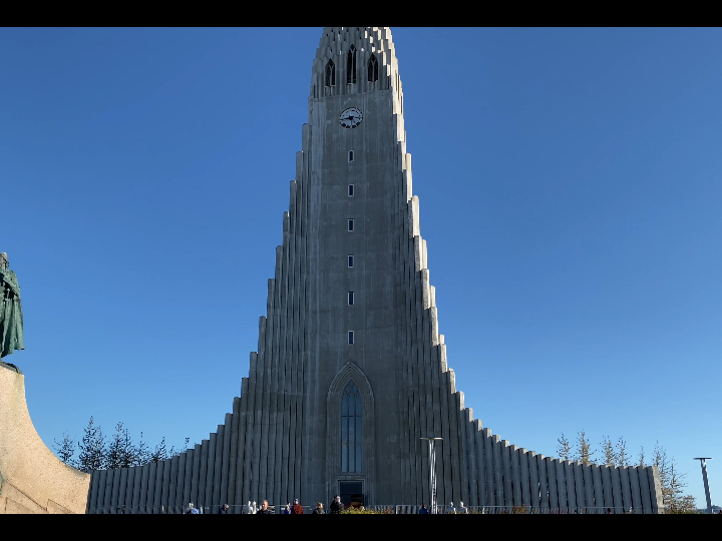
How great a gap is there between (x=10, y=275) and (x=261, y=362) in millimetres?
23713

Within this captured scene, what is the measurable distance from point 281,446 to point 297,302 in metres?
8.71

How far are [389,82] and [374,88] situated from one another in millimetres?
1104

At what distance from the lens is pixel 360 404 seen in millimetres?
38838

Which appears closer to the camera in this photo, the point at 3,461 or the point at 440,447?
the point at 3,461

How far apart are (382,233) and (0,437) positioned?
29433 mm

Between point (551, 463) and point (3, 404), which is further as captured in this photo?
point (551, 463)

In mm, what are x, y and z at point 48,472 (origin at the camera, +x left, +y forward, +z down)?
(7675, 16213, 4965)

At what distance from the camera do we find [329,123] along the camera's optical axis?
45.9m

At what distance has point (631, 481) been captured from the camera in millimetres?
34527

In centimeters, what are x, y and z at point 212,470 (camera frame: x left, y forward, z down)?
(845, 3778, 1135)

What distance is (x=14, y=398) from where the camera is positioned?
16.0 meters

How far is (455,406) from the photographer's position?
37.3m

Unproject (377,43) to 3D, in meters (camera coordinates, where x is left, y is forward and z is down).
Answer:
(-1.16, 47.70, -16.13)

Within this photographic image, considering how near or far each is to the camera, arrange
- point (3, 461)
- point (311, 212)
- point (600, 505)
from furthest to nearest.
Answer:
point (311, 212)
point (600, 505)
point (3, 461)

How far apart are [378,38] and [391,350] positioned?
2290cm

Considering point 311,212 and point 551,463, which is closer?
point 551,463

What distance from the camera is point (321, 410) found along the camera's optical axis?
38817mm

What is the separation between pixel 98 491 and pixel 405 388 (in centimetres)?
1854

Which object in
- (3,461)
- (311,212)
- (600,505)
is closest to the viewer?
(3,461)

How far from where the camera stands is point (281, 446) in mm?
37860

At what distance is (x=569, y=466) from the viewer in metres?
35.5

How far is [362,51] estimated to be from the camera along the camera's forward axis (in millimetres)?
47535
